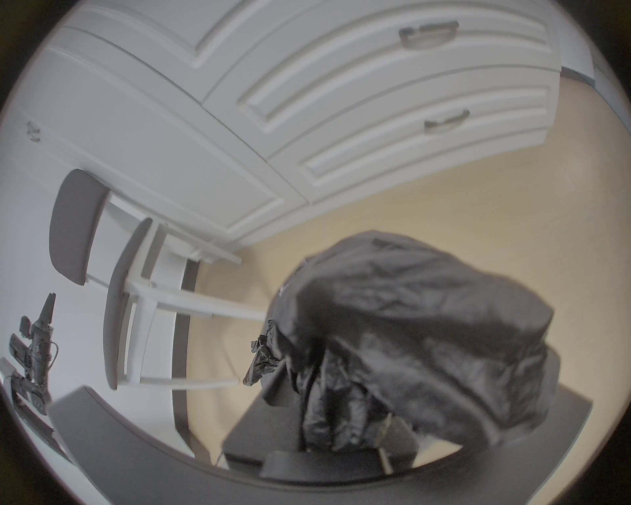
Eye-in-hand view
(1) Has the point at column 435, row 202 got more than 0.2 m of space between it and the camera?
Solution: yes
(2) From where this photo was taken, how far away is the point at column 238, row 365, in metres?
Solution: approximately 0.53 m
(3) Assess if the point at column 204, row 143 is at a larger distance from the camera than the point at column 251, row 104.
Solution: yes
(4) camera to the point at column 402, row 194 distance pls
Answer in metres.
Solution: approximately 0.42 m
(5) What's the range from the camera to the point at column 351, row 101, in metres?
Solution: approximately 0.24 m
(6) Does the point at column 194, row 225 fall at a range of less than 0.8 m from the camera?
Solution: yes
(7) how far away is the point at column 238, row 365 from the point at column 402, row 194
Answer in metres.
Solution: approximately 0.80 m
